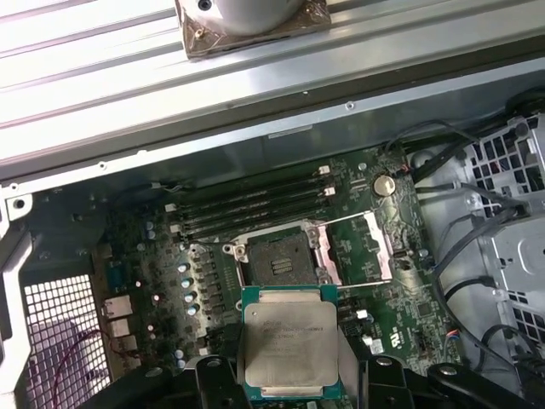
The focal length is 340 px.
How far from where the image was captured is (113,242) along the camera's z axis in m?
0.327

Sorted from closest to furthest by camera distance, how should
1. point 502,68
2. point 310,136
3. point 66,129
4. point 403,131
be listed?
point 502,68 < point 310,136 < point 403,131 < point 66,129

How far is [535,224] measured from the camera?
241mm

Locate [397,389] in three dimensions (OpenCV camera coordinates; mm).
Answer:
(36, 51, 94)

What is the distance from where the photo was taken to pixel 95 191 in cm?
25.6

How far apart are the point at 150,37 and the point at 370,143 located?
0.858 feet

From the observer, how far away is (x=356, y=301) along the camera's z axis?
305 millimetres

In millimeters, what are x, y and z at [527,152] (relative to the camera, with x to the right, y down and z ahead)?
(199, -43, 259)

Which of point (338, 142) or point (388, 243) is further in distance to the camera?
point (388, 243)

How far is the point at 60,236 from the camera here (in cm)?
22.9

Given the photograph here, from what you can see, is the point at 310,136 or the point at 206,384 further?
the point at 310,136

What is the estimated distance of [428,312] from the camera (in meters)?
0.317

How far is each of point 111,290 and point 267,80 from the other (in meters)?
0.263

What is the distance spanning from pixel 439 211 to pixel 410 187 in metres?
0.043

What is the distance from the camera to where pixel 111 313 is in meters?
0.294

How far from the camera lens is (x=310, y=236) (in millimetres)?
317

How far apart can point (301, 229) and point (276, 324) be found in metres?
0.173
